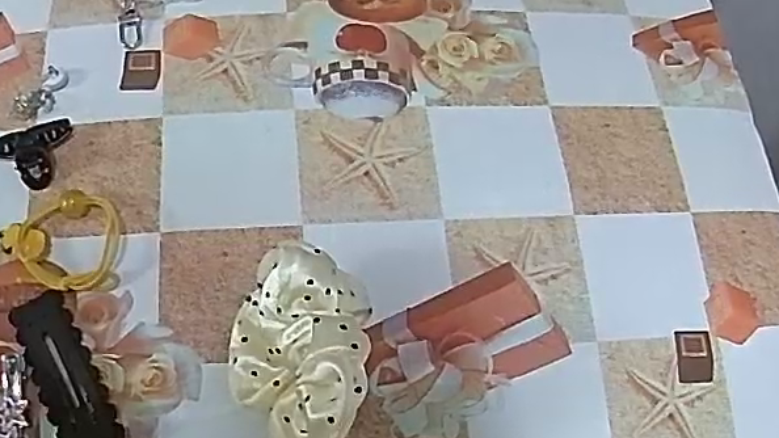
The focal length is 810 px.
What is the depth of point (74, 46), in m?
0.41
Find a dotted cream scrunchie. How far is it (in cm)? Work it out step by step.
Position in the image: (302, 344)
Edges: (269, 422), (340, 269)
Apparent size = sqrt((340 - 269)^2 + (422 - 269)^2) = 169 px
Actual size: about 6.6 cm
Distance from the camera = focal length * actual size / apparent size = 810 * 6.6 / 169 = 31.6 cm
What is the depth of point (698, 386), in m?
0.34
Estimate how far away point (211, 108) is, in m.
0.40
